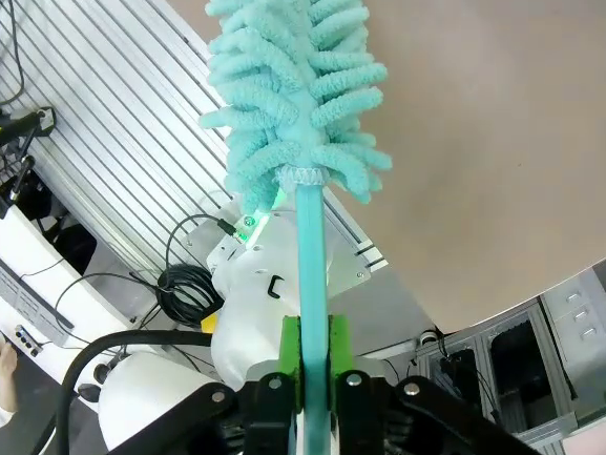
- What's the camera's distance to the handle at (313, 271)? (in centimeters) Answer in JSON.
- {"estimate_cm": 12.2}
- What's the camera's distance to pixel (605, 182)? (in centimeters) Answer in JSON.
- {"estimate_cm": 32.4}
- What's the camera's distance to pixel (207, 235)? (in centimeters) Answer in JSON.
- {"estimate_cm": 62.3}
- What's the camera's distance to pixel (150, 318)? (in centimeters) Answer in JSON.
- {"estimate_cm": 72.4}
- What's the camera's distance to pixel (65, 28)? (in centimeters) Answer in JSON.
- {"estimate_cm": 46.0}
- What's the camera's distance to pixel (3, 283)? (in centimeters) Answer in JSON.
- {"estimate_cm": 67.5}
